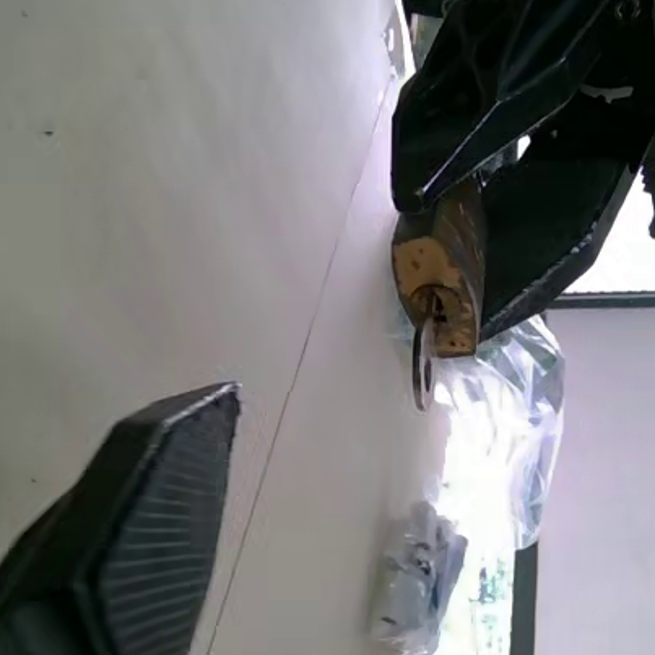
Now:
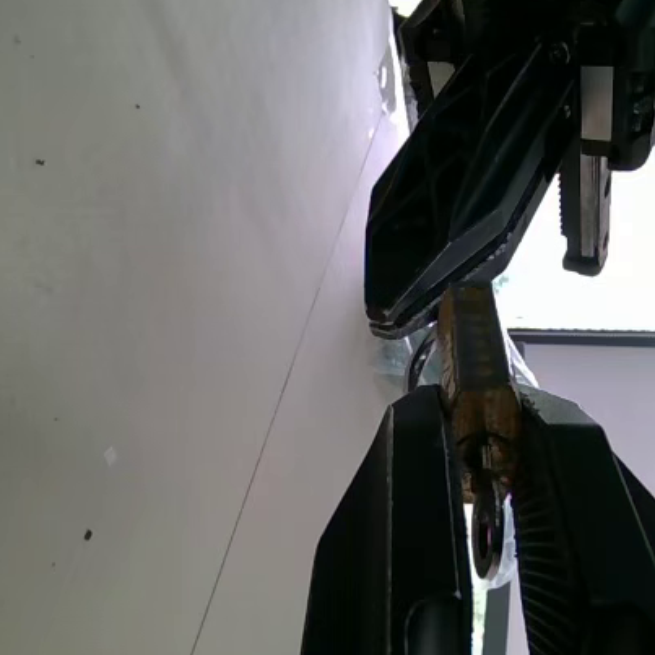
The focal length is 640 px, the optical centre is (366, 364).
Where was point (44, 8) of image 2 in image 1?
out of view
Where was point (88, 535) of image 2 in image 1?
hidden
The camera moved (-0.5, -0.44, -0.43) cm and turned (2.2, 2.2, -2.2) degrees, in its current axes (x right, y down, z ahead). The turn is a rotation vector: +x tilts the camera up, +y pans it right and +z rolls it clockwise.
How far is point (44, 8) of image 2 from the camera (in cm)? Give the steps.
In image 1: out of view, so can't triangulate
Depth by eye ≈ 19.8 cm
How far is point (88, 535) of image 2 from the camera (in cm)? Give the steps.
In image 1: hidden, so can't triangulate
Depth by eye ≈ 21.9 cm
